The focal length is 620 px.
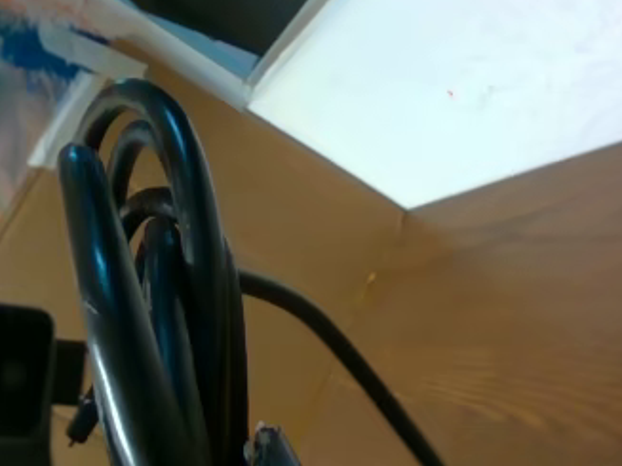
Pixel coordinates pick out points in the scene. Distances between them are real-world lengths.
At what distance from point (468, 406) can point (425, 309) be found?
219 millimetres

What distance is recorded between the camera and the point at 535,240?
2.644 feet

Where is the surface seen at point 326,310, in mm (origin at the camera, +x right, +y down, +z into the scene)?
(22, 139, 1114)

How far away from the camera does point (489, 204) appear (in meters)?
0.94

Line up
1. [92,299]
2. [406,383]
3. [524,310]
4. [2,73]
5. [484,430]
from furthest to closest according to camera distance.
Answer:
[2,73]
[406,383]
[524,310]
[484,430]
[92,299]

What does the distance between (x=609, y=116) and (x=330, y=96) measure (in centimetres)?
37.5

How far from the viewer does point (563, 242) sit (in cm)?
75.9

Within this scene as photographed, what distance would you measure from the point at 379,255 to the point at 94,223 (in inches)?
43.31

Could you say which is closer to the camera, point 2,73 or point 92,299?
point 92,299

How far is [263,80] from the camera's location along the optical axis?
1019 mm

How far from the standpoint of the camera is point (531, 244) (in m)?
0.81

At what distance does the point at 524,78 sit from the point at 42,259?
71.3cm

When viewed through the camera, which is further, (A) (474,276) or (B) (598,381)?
(A) (474,276)

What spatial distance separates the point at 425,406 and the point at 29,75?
78.6cm

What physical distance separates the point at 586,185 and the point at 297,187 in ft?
1.56

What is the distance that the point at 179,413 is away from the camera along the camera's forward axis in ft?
0.22

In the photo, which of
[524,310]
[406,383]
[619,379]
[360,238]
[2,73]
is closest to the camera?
[619,379]

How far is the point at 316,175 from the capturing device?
44.54 inches

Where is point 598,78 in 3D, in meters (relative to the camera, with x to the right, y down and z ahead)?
(0.293, -0.160, 0.708)

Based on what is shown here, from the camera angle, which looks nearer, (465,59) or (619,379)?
(619,379)

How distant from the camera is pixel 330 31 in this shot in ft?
2.73

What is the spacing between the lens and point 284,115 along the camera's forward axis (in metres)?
1.07

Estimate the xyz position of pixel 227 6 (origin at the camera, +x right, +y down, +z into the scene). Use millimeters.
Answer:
(-138, -365, 1001)
